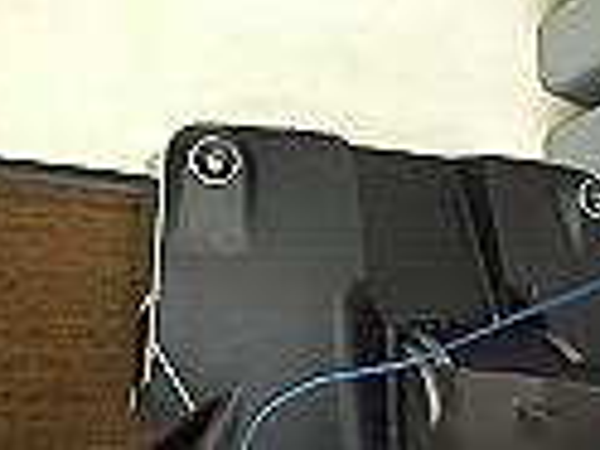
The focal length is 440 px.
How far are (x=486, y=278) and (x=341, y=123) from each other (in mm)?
444

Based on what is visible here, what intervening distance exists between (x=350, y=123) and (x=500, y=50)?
459mm

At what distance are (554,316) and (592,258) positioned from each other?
0.401ft

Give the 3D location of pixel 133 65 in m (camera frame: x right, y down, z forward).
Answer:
(-0.293, -0.281, 0.769)

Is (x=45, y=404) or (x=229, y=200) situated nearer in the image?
(x=229, y=200)

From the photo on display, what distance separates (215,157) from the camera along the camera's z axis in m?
0.47

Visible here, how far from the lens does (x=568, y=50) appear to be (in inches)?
38.67

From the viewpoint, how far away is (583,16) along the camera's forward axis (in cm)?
94.7

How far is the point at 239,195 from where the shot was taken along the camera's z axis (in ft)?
1.58

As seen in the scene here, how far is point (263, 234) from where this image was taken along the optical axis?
47.9cm

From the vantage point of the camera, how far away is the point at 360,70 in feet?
3.02

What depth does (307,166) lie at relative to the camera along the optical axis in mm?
519

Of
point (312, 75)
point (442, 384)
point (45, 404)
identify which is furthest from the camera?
point (312, 75)

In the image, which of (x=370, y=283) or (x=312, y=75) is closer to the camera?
(x=370, y=283)

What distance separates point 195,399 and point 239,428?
4.8cm

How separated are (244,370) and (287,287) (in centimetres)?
9.4

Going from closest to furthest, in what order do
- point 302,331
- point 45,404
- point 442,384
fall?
point 442,384 < point 302,331 < point 45,404

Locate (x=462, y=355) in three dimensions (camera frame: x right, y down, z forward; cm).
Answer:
(15.1, 12.2, 41.0)

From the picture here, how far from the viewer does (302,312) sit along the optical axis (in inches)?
18.20

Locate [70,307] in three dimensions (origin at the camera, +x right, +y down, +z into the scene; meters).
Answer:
(-0.330, 0.118, 0.631)

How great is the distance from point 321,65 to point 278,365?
25.81 inches

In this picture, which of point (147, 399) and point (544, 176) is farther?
point (544, 176)

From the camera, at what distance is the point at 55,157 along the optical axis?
700mm
